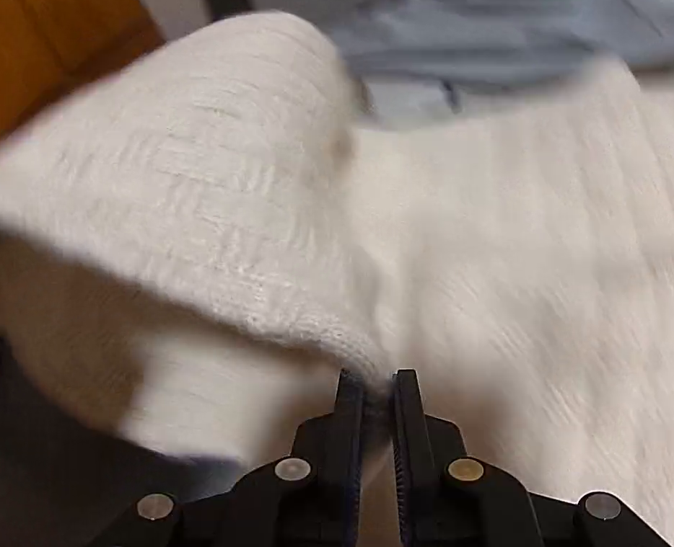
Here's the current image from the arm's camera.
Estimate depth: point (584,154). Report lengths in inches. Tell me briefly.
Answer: In camera coordinates, point (584,154) has a depth of 7.5 inches.
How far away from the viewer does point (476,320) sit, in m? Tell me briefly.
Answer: The camera is separated from point (476,320) by 0.163 metres.
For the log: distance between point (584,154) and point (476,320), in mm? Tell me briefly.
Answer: Measured point to point, point (584,154) and point (476,320) are 108 millimetres apart.
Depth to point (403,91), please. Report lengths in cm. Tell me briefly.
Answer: The distance between the lens and point (403,91) is 57.3 centimetres.
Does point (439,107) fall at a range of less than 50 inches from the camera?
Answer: Yes.
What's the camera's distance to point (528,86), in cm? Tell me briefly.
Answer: In camera coordinates, point (528,86) has a depth of 46.9 centimetres.
